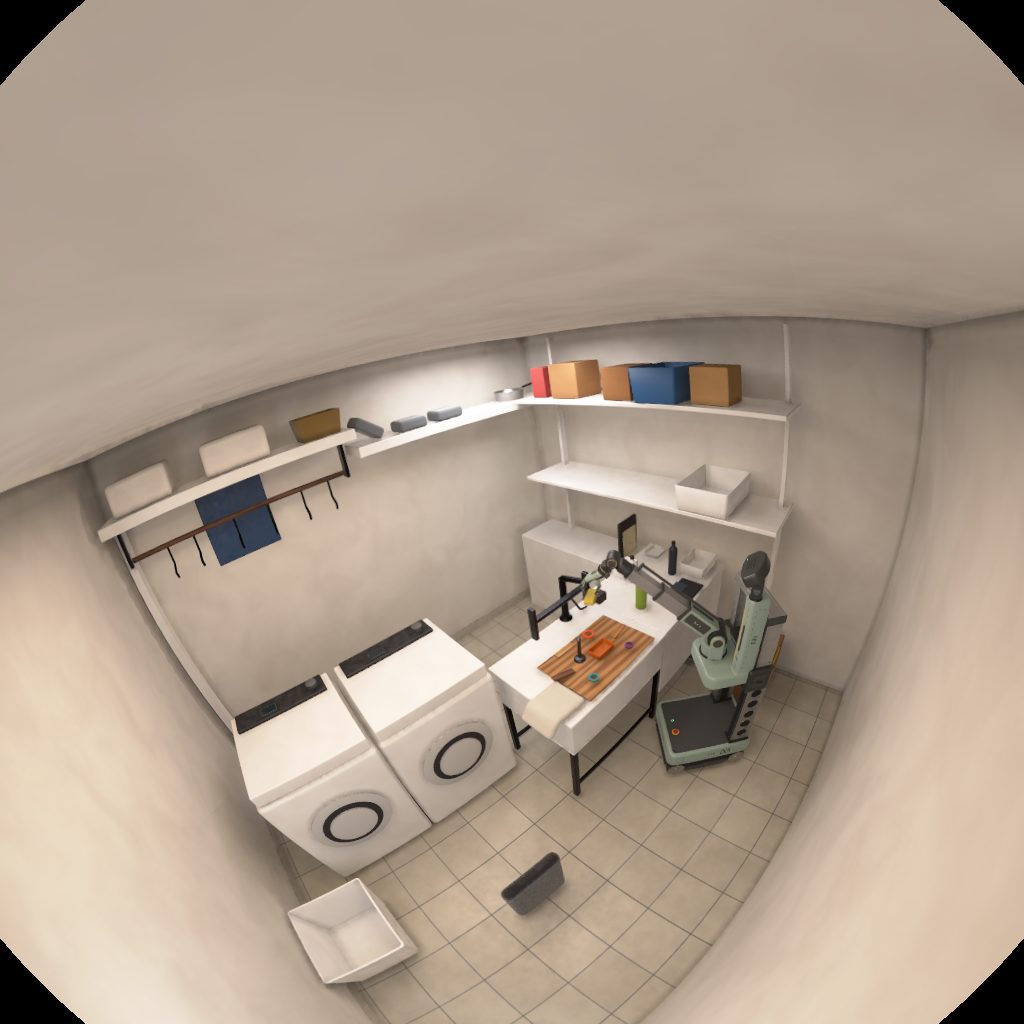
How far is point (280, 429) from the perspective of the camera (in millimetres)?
2374

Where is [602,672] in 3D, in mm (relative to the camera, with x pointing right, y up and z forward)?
(490, -869, 2020)

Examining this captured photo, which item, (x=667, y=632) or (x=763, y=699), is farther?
(x=763, y=699)

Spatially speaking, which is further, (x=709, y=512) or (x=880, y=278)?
(x=709, y=512)

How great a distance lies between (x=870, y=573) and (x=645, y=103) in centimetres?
295.5

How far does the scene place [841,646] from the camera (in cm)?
214.8

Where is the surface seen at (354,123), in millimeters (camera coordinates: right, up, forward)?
(-68, 167, 105)

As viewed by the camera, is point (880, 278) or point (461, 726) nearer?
point (880, 278)

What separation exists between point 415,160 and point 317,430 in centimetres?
236.4

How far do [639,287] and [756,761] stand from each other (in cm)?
282.7

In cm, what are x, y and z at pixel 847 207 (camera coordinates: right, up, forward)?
(28.2, 25.6, 18.1)

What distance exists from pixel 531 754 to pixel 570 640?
0.963 metres

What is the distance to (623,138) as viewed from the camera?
147 mm

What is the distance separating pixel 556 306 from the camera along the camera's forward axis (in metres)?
1.108

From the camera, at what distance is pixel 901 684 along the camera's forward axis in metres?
0.834

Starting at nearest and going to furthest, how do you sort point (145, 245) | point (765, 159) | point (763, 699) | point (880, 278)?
point (145, 245), point (765, 159), point (880, 278), point (763, 699)

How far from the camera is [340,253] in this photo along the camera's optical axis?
280 mm

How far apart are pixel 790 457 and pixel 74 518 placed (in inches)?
165.00

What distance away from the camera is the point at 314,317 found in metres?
0.530

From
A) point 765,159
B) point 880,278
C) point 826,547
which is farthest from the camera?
point 826,547

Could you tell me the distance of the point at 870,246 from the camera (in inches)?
10.27

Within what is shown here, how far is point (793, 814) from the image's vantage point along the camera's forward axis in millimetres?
1522

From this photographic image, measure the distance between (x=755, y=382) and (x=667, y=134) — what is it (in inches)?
101.06
